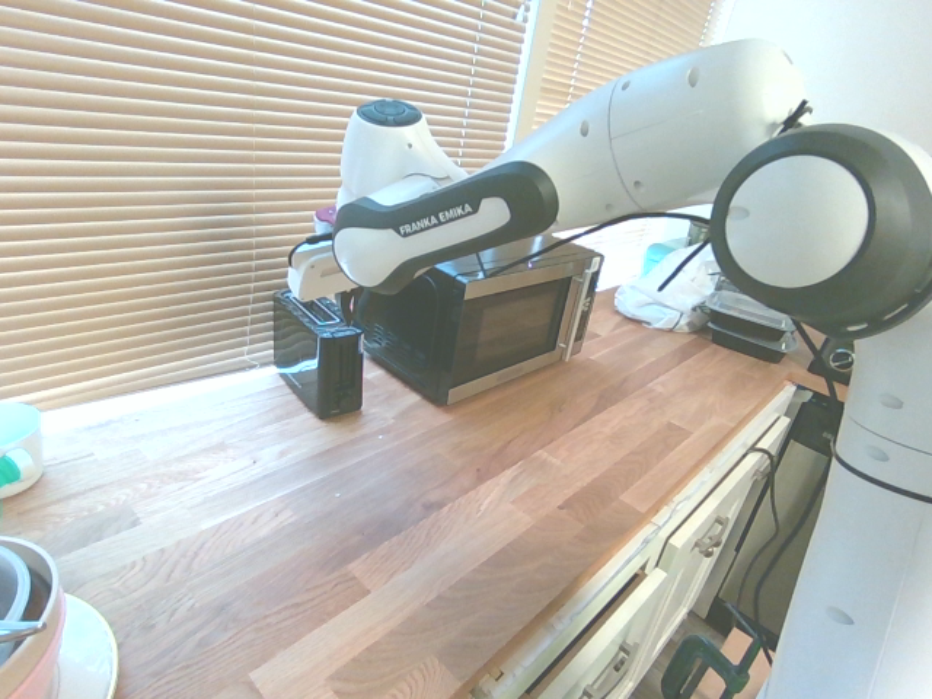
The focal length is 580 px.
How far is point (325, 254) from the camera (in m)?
0.70
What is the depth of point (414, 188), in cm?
58.7
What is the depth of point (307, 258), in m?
0.70
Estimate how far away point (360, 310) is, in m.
0.87
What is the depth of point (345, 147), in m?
0.62
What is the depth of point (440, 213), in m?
0.49
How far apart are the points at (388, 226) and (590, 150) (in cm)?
19.3
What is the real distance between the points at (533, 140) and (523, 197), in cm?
4.7
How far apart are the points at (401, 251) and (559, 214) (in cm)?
15.4
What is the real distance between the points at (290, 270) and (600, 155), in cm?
43.5
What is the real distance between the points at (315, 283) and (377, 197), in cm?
19.8
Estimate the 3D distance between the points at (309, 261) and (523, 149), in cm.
33.6
